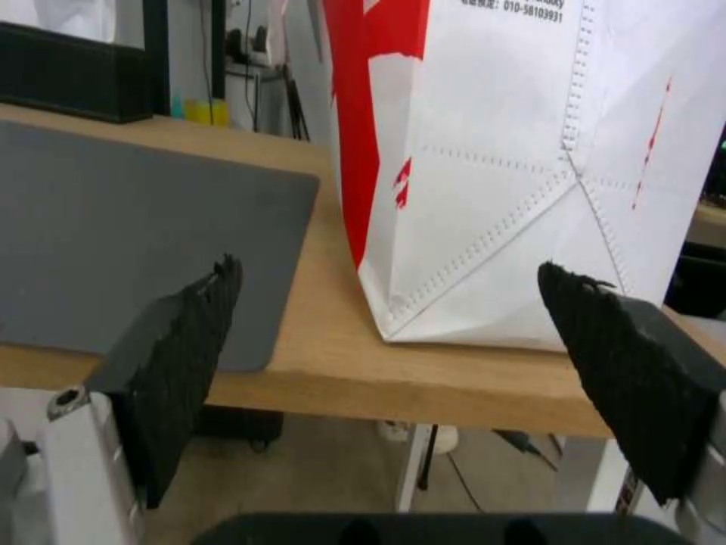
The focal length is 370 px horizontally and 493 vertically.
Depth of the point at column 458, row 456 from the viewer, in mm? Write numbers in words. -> one thousand two hundred eighty-three millimetres
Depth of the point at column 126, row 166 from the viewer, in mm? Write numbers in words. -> four hundred forty-seven millimetres
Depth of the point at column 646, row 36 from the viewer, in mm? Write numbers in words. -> one hundred ninety-eight millimetres
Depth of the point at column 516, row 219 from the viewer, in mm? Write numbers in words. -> two hundred sixteen millimetres
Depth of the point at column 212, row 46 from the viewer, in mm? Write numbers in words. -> one thousand two hundred eight millimetres
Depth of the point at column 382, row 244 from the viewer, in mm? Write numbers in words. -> two hundred thirty millimetres
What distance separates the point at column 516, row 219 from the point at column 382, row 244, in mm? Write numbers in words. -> eighty millimetres
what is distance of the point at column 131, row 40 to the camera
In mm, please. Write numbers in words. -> seven hundred fifty-six millimetres
